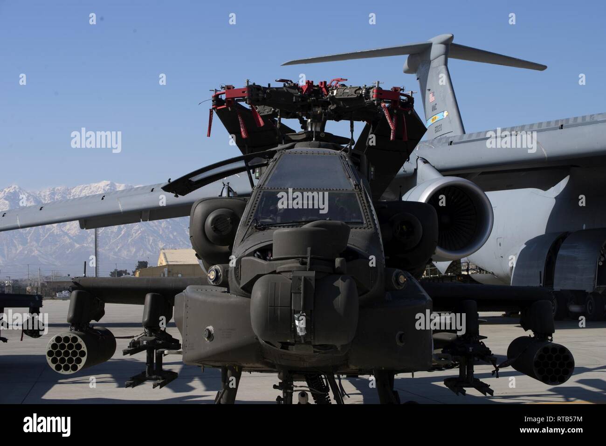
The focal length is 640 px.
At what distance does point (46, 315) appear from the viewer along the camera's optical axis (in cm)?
1040

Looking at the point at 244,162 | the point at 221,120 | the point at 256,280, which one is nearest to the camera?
the point at 256,280

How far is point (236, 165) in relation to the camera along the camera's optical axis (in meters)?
6.27

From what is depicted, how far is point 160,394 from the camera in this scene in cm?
776

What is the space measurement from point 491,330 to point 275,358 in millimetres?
13520

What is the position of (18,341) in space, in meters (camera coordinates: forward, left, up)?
(14.84, 6.57, -2.73)

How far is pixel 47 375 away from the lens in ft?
30.3

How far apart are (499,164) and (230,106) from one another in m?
10.8

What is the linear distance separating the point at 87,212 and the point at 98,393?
12159 millimetres

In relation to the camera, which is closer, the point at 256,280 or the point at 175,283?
the point at 256,280

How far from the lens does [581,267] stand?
16609 mm

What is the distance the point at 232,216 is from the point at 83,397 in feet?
10.5

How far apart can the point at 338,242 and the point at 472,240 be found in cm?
783

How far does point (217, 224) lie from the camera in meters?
5.98

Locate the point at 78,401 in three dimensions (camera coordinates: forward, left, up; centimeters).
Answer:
(717, 250, -199)

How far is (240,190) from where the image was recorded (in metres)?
15.0

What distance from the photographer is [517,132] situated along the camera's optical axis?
16000 mm

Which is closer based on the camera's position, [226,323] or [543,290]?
[226,323]

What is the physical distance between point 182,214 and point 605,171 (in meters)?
11.8

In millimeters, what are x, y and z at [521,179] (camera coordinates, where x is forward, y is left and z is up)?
(18281, -6219, 1245)

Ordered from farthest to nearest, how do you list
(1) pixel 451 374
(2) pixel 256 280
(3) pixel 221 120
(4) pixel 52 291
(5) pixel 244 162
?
1. (4) pixel 52 291
2. (1) pixel 451 374
3. (3) pixel 221 120
4. (5) pixel 244 162
5. (2) pixel 256 280

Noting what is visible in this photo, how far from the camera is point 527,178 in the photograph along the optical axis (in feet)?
59.8
